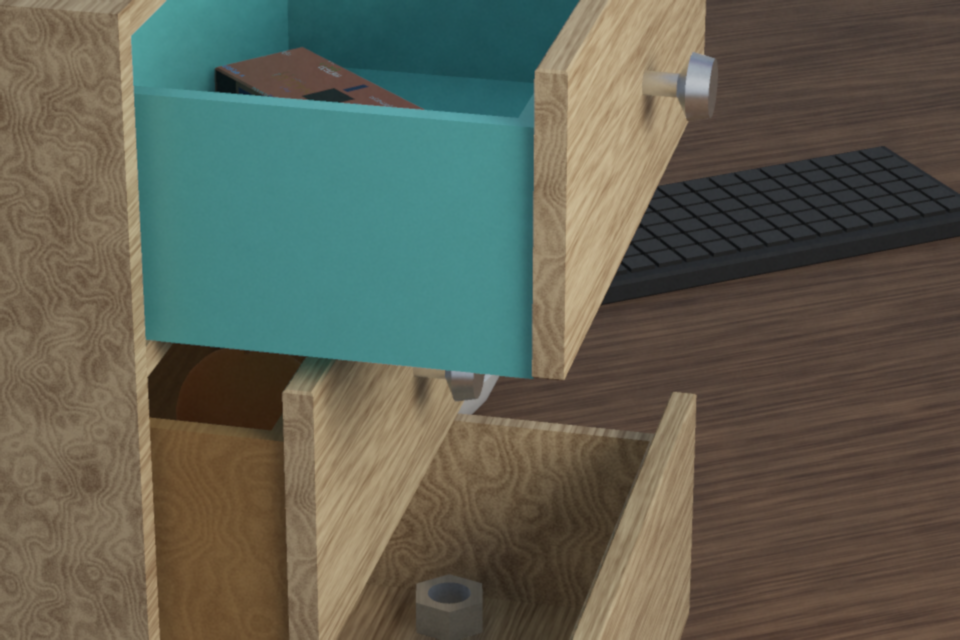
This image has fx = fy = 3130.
Operator: Work out how far pixel <364, 92> is from the camera's viewpoint.
Robot: 1.3 m
Operator: Taking depth into account, what's the distance between the nut at <449, 608> and pixel <164, 233>?
Robot: 0.4 m
Operator: If I'm looking through this camera, how far away is the nut at <449, 608>?
Robot: 1.5 m
Operator: Compare the depth of pixel <390, 482> and pixel <853, 179>. Which is farther?
Robot: pixel <853, 179>
Operator: Say the depth of pixel <164, 233>.
Robot: 1.2 m
Operator: what is distance of pixel <663, 187> to the camera
Robot: 2.0 m
Operator: So how far is pixel <364, 92> from pixel <663, 187>?
Robot: 0.7 m
